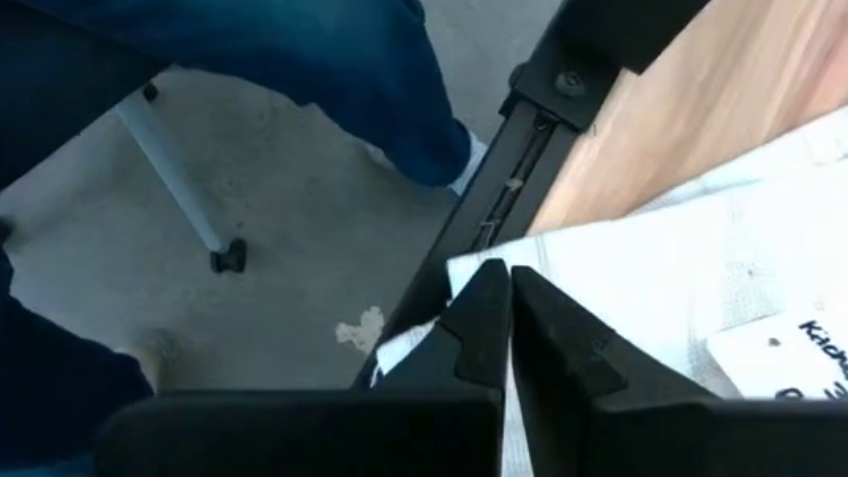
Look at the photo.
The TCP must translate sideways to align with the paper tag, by 8 cm to the right.
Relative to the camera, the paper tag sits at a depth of 13 cm.
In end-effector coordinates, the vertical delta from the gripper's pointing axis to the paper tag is 3 cm down.
